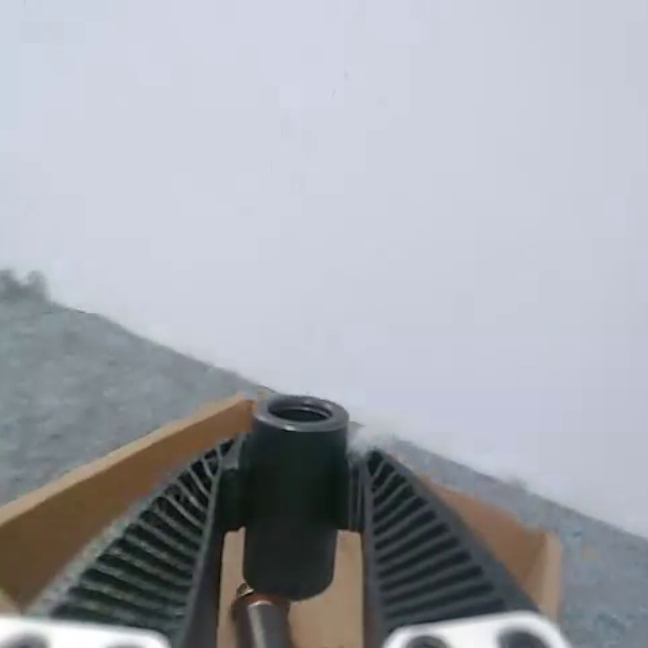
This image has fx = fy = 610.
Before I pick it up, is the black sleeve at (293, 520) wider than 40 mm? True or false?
false
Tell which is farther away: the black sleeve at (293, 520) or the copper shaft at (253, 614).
copper shaft
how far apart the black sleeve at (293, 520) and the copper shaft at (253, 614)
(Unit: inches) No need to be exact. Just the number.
4
